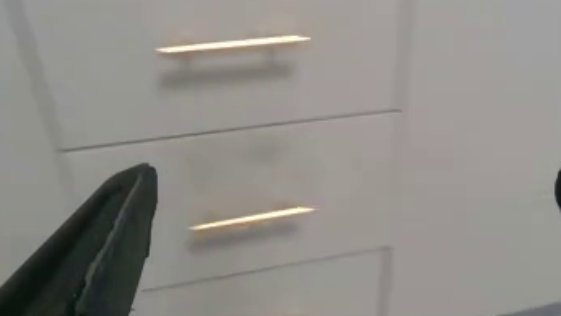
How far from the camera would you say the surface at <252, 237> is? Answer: About 29.2 inches
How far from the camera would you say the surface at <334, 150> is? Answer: About 27.3 inches
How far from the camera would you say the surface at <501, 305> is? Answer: About 38.7 inches
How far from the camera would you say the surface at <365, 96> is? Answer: About 26.2 inches
